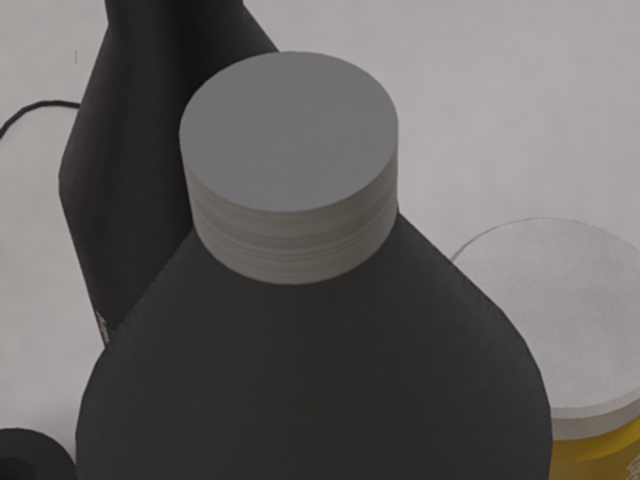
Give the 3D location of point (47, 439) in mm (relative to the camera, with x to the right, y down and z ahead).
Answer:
(-102, 75, 480)

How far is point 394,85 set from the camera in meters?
0.62

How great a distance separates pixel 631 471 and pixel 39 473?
0.22 metres

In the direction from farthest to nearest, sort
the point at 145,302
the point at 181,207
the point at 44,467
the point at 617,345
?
the point at 44,467 > the point at 617,345 > the point at 181,207 > the point at 145,302

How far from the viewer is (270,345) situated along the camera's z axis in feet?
0.61

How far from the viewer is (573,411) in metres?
0.33

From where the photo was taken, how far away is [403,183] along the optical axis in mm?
577

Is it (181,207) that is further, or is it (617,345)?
(617,345)

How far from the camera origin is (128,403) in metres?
0.21

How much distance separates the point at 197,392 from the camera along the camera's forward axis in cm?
19.6

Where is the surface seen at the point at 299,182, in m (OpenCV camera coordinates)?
(-0.003, -0.008, 0.168)

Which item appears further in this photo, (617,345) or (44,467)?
(44,467)

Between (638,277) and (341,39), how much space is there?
0.32 meters

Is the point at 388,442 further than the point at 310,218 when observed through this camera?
Yes

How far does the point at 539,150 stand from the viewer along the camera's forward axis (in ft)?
1.92

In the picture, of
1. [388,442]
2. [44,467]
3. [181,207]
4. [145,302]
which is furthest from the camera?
[44,467]

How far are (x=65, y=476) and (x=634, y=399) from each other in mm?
229

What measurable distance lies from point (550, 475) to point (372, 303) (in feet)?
0.57

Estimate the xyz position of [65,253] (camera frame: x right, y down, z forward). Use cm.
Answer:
(-11.1, 0.6, 55.9)

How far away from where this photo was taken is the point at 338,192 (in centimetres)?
16.7

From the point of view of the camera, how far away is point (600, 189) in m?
0.57

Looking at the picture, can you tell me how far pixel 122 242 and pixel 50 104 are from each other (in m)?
0.32

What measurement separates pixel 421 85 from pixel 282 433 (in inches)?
17.28
